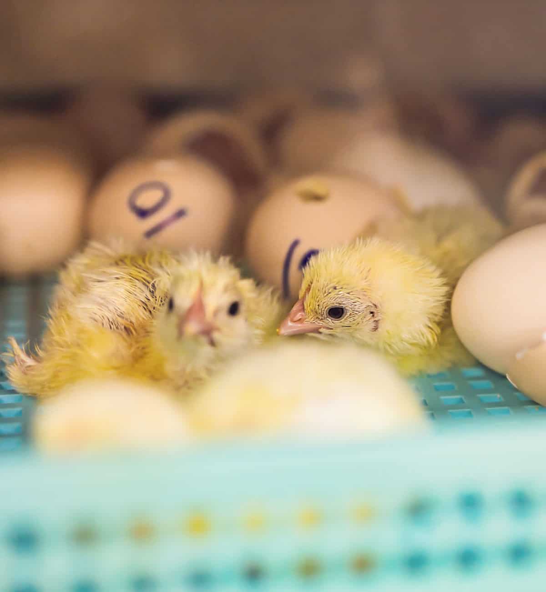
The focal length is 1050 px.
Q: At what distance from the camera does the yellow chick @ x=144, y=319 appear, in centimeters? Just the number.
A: 30.4
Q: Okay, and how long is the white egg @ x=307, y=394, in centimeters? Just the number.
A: 5.0
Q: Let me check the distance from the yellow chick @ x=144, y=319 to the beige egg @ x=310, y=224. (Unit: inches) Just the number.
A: 2.8
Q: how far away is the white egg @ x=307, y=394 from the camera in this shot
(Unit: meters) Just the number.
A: 0.237
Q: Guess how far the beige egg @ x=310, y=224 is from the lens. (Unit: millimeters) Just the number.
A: 344
